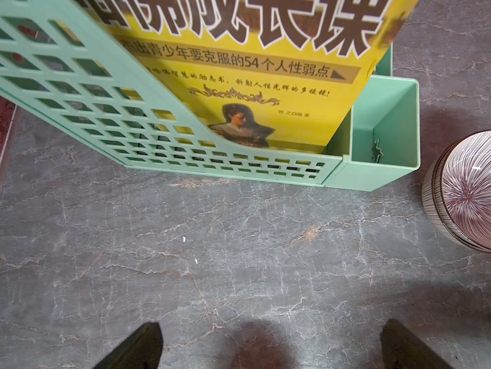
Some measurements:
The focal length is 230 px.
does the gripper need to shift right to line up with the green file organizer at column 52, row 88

No

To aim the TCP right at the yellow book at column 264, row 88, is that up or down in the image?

Up

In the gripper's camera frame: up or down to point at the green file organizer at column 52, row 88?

Up

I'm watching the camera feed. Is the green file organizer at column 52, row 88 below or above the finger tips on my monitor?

Above

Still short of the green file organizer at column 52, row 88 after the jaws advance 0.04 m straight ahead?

Yes

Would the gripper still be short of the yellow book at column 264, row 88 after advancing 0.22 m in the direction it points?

No

